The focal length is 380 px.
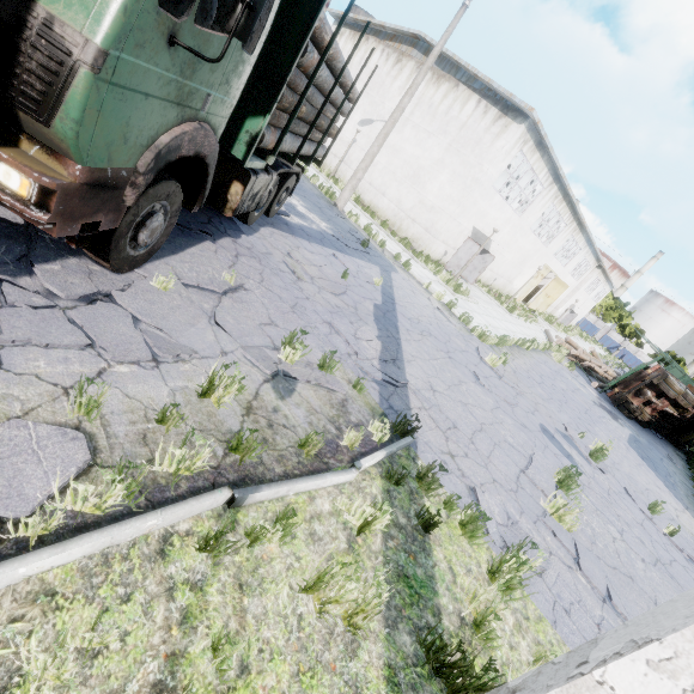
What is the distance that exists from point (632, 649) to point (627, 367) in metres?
83.8

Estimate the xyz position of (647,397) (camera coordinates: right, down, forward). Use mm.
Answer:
(15132, 2547, 19519)

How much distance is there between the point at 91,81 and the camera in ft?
7.86

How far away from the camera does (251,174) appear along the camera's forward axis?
588 centimetres

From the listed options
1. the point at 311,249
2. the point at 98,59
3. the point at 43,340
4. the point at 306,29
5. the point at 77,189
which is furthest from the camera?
the point at 311,249

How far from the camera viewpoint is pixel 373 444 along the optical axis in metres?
4.91

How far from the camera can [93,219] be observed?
128 inches

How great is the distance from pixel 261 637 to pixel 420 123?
78.3 ft

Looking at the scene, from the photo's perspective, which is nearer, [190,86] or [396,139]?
[190,86]

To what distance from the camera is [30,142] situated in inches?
105

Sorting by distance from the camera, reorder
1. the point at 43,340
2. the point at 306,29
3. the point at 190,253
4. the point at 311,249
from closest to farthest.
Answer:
the point at 43,340 → the point at 306,29 → the point at 190,253 → the point at 311,249

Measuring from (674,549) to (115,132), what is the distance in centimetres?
1229

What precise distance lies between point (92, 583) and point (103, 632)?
36 cm

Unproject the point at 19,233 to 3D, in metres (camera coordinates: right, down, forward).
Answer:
(-3.43, -1.19, 3.94)

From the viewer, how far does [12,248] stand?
3732 millimetres

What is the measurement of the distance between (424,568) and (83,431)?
10.8ft

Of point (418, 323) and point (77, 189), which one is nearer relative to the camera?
point (77, 189)

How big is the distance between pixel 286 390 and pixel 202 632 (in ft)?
8.64

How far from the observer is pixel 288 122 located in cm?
562

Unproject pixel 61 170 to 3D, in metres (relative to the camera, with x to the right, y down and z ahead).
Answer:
(-2.09, -1.29, 2.75)

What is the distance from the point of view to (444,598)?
12.0 ft

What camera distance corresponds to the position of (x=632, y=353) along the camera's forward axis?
76.3 m

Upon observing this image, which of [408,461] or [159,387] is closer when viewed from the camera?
[159,387]
